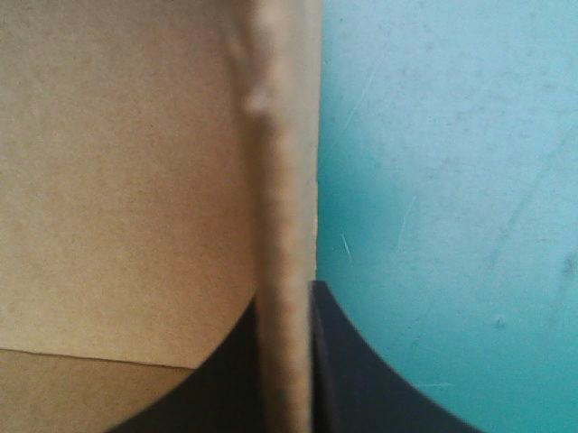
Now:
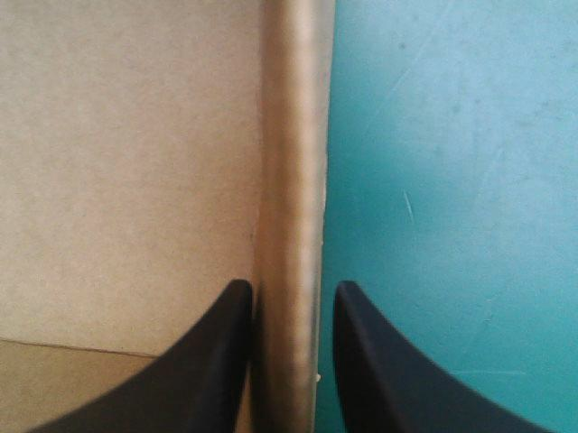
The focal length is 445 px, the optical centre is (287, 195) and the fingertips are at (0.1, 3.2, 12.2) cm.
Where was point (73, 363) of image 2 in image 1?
[79, 372]
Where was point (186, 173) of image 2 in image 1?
[172, 201]
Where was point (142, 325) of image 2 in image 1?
[142, 338]
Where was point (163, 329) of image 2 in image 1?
[163, 342]
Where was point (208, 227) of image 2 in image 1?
[199, 252]
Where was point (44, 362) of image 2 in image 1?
[49, 373]
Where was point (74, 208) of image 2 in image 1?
[61, 235]
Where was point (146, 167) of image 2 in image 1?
[131, 195]
